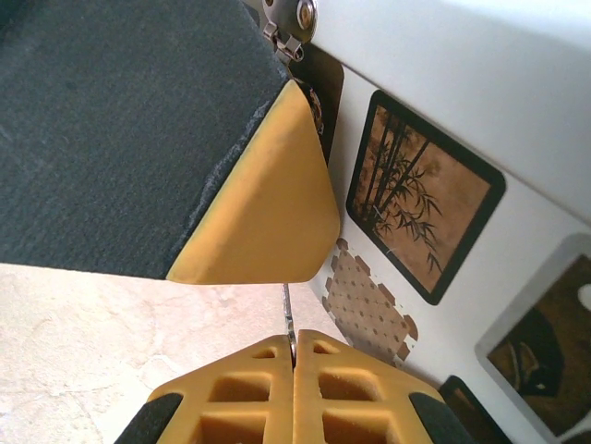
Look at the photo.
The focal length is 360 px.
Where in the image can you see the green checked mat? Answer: not visible
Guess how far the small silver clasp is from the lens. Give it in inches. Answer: about 3.0 in
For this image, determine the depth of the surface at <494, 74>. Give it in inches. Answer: about 1.6 in
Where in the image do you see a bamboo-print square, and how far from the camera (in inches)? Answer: <420, 198>, 2.3 in
